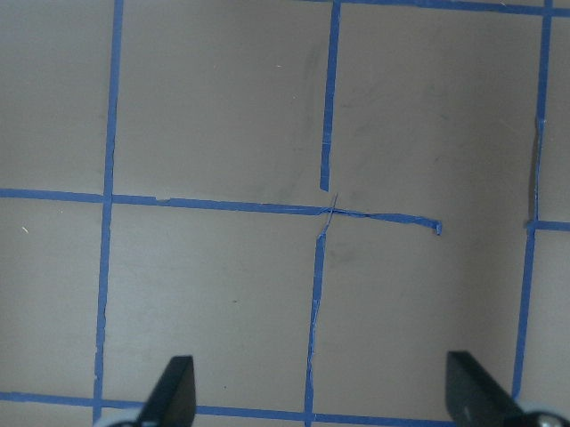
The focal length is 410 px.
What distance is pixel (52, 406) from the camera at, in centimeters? Close to 47.3 cm.
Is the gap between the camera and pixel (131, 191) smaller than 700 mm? yes
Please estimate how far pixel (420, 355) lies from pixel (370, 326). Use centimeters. About 6.6 cm, straight-line.
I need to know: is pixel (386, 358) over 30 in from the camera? no
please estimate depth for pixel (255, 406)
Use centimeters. 47.1 cm or so.
